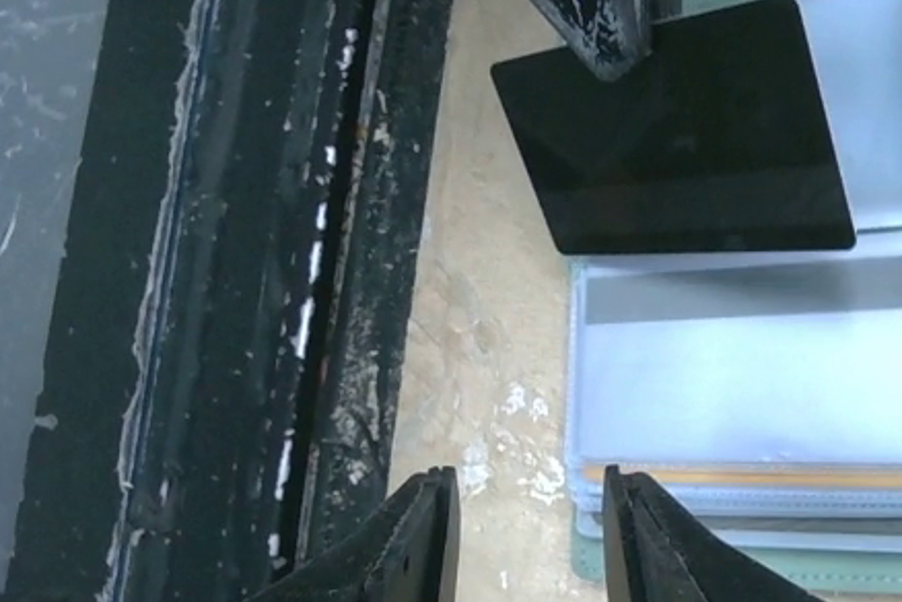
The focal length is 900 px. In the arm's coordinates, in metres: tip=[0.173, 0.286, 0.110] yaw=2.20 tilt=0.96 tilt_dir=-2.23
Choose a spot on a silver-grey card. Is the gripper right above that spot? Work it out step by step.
Silver-grey card: at (765, 378)
Where the gripper would land: (670, 489)
Gap right in the image ≈ 0.029 m
Gap up in the image ≈ 0.027 m
Image right, in the arm's axes = (cos(yaw), sin(yaw)) = (cos(2.20), sin(2.20)) = (-0.589, 0.808)
Image up, in the arm's axes = (-sin(yaw), cos(yaw)) = (-0.808, -0.589)
Move = gap right × image right + gap up × image up = 0.029 × (-0.589, 0.808) + 0.027 × (-0.808, -0.589) = (-0.039, 0.008) m
Goal = tip + move = (0.173, 0.286) + (-0.039, 0.008) = (0.134, 0.294) m
Length of the move = √((-0.039)² + 0.008²) = 0.040 m
Lined up (within 0.02 m)? 0.040 ≥ 0.02, so no
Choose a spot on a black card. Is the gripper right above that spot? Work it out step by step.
Black card: at (684, 128)
Where the gripper would land: (670, 489)
Gap right in the image ≈ 0.019 m
Gap up in the image ≈ 0.079 m
Image right, in the arm's axes = (cos(yaw), sin(yaw)) = (cos(2.20), sin(2.20)) = (-0.589, 0.808)
Image up, in the arm's axes = (-sin(yaw), cos(yaw)) = (-0.808, -0.589)
Move = gap right × image right + gap up × image up = 0.019 × (-0.589, 0.808) + 0.079 × (-0.808, -0.589) = (-0.075, -0.031) m
Goal = tip + move = (0.173, 0.286) + (-0.075, -0.031) = (0.098, 0.255) m
Length of the move = √((-0.075)² + (-0.031)²) = 0.081 m
Lined up (within 0.02 m)? 0.081 ≥ 0.02, so no
